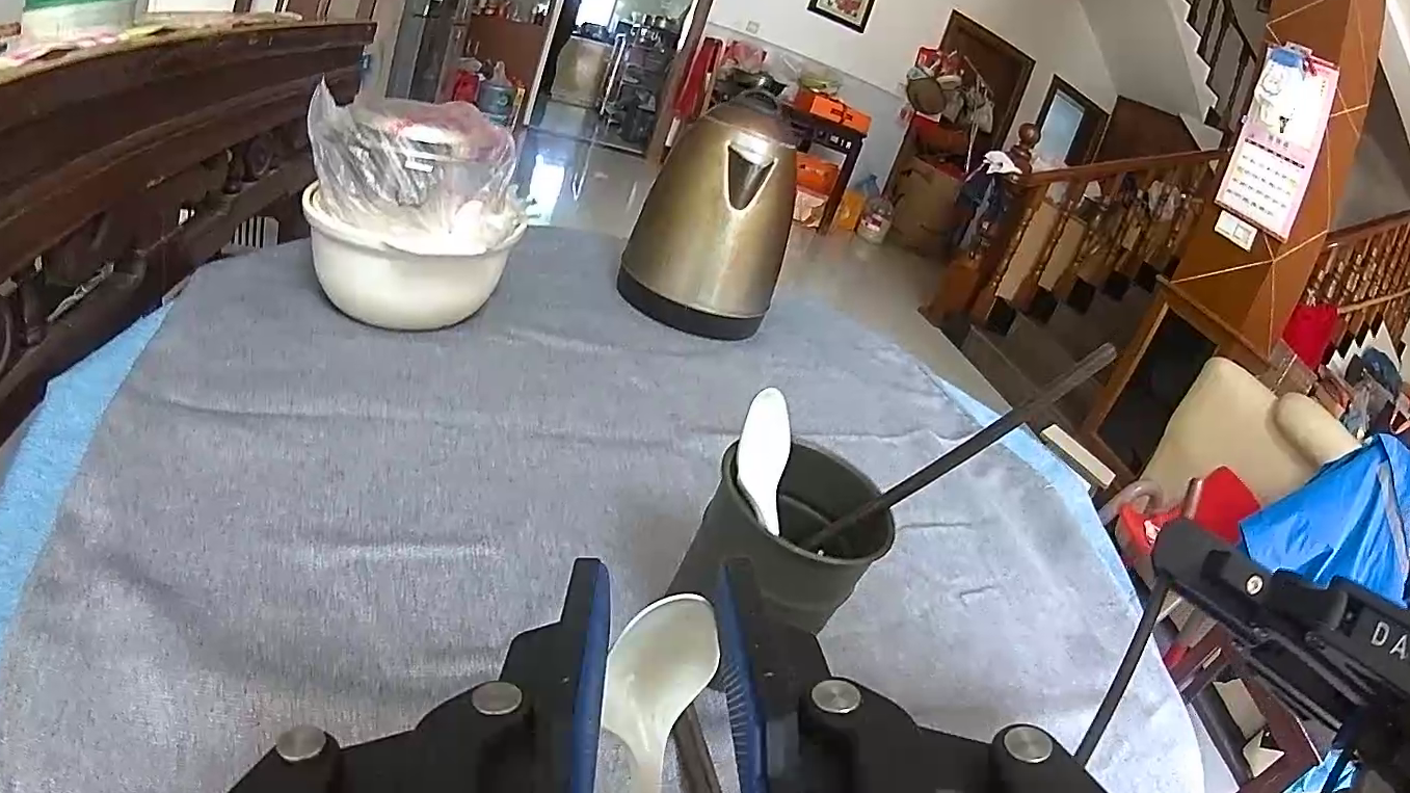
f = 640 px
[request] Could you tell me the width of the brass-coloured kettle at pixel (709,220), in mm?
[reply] Around 140 mm, I'd say.
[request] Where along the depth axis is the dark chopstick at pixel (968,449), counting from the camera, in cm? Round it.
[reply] The dark chopstick at pixel (968,449) sits about 25 cm away.
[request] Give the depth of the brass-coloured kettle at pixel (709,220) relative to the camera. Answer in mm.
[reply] Roughly 552 mm.
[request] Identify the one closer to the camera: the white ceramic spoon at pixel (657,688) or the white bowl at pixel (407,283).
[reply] The nearer one is the white ceramic spoon.
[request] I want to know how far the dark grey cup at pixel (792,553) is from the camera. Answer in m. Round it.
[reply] The camera is 0.23 m from the dark grey cup at pixel (792,553).
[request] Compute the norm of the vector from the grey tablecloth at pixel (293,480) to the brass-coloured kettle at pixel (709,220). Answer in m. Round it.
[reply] 0.41 m or so.
